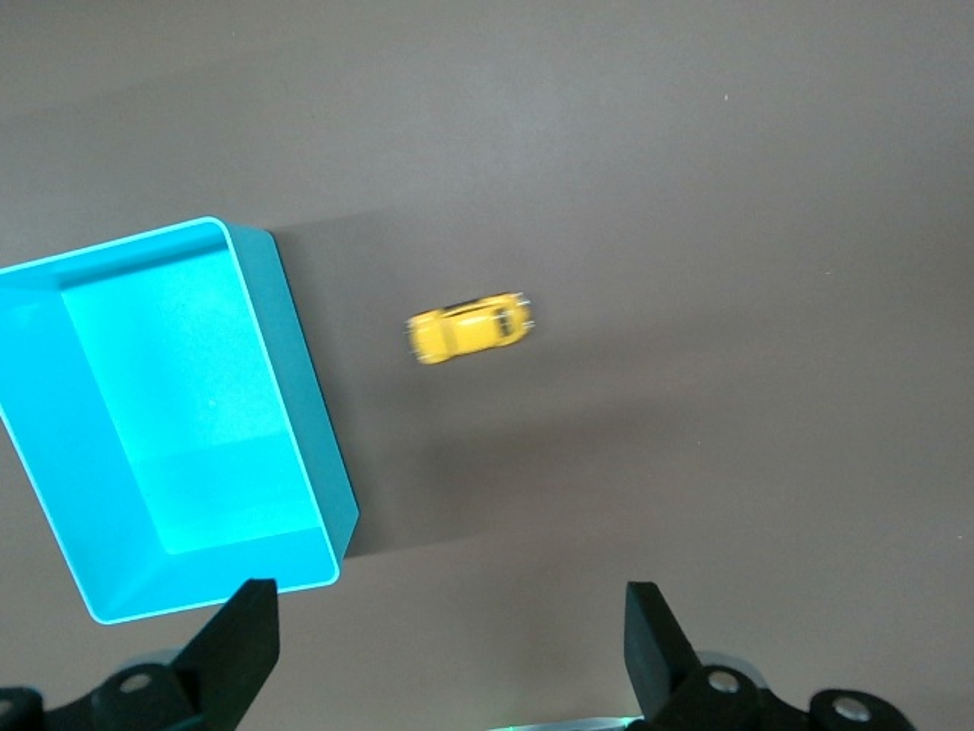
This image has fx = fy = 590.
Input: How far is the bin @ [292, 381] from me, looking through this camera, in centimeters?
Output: 51.3
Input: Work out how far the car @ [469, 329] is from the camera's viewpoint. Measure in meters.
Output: 0.525
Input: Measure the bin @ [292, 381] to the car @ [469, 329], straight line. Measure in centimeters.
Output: 16.0
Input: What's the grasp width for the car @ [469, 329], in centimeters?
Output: 4.6
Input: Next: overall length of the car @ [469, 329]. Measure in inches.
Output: 4.5
